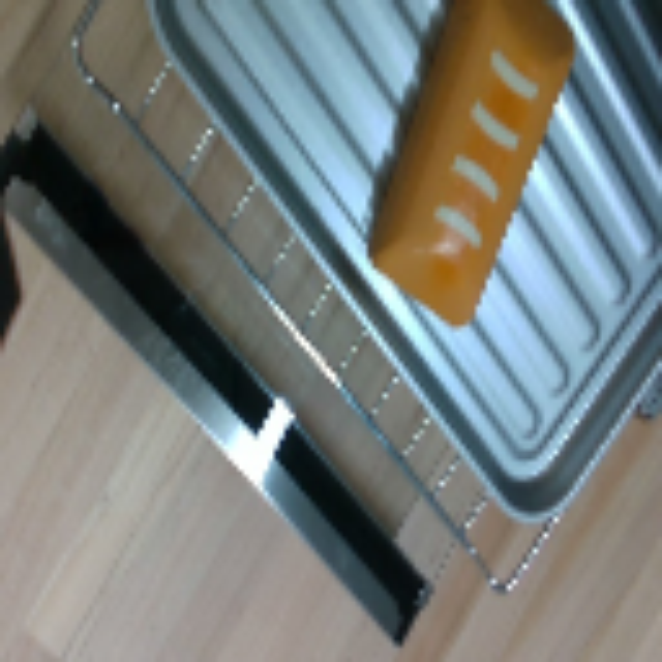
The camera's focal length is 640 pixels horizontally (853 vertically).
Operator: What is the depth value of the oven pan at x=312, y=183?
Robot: About 26.9 cm.
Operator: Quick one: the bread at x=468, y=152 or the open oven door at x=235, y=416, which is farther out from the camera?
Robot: The open oven door.
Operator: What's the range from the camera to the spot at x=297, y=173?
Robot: About 26.7 cm.
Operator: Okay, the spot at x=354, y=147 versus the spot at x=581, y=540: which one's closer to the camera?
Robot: The spot at x=354, y=147.
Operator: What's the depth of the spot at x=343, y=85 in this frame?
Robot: About 26.5 cm.
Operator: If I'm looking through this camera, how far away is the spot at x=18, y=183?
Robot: About 27.6 cm.
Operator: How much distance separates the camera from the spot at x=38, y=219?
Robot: About 28.1 cm.
